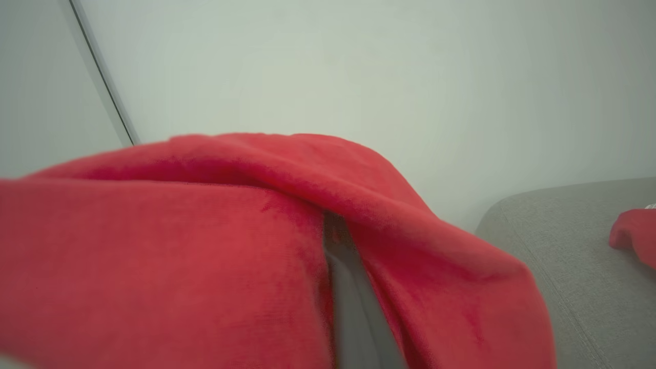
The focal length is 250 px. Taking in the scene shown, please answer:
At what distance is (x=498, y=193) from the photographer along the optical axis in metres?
0.54

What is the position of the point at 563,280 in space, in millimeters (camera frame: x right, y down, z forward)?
(276, 92, 276)

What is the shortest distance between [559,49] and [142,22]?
2.861 feet

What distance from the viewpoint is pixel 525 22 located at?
39.9cm

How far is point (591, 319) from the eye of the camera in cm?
22.9

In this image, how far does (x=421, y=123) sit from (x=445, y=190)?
164 mm

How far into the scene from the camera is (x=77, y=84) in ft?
1.99

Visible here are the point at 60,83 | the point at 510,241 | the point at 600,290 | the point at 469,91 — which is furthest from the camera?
the point at 60,83

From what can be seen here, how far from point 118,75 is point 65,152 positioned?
248 millimetres

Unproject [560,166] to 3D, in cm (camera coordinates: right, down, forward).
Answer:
(47.0, -7.1, 48.3)

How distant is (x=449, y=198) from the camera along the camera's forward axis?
0.58 m

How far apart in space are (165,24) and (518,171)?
85.1 centimetres

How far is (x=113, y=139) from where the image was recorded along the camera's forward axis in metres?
0.69

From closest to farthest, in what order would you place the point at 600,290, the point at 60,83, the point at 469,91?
the point at 600,290 < the point at 469,91 < the point at 60,83

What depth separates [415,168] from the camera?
56.7 cm

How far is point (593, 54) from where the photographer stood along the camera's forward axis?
1.278 feet

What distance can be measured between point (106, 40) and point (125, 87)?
0.12 meters

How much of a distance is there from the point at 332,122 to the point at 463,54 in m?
0.28

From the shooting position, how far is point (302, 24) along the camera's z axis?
0.49 metres

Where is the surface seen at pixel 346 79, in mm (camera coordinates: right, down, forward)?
(40, -258, 521)

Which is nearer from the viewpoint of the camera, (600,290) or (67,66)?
(600,290)

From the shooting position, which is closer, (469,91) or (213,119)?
(469,91)
